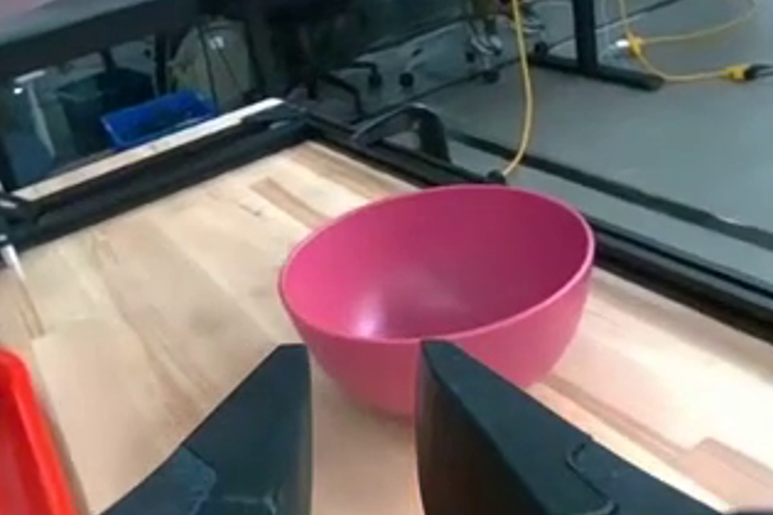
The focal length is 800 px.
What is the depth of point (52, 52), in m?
1.051
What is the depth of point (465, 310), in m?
0.432
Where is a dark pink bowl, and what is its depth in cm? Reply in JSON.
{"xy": [450, 263], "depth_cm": 44.3}
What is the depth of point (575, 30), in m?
3.475
